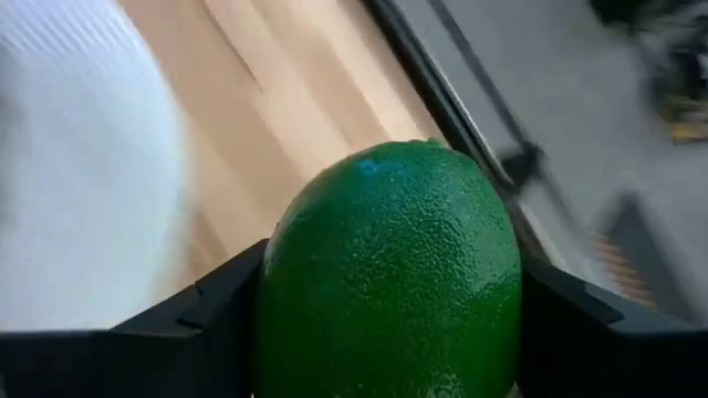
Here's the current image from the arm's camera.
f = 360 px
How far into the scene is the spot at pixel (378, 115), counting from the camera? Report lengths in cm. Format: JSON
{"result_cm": 32.8}
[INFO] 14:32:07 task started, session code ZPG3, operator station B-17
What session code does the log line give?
The session code is ZPG3.
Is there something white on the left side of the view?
Yes, there is a blurry white object on the left.
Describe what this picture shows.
A shiny green fruit that looks like a lime is held between dark gripper fingers, with a pale wood-grain surface, a blurry white object and a grey area behind it.
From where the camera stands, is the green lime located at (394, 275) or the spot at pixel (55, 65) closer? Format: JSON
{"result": "green lime located at (394, 275)"}
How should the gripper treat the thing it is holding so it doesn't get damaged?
Hold it with a gentle, steady grip so its skin isn't bruised or squashed.
